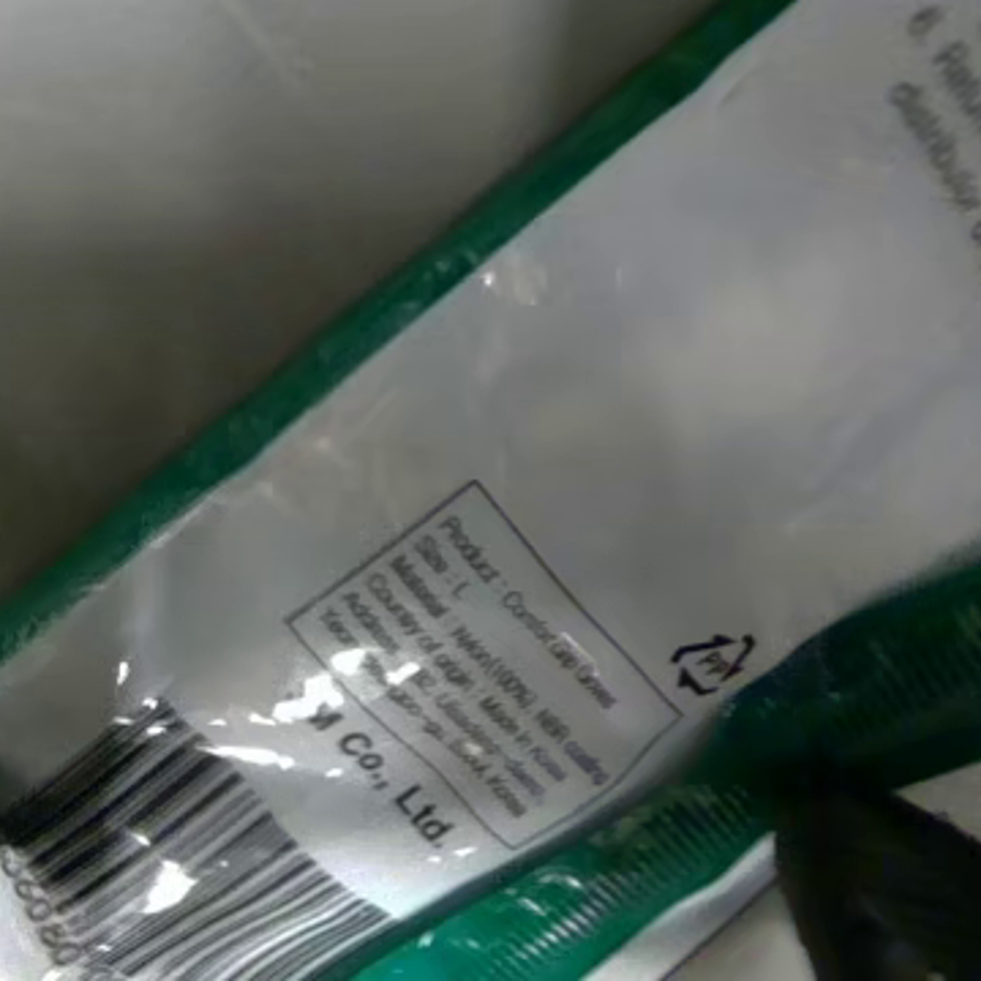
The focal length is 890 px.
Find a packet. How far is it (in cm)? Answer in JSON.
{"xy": [810, 339], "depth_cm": 7.0}
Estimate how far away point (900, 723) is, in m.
0.083
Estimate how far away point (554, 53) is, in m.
0.068
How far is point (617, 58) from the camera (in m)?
0.069
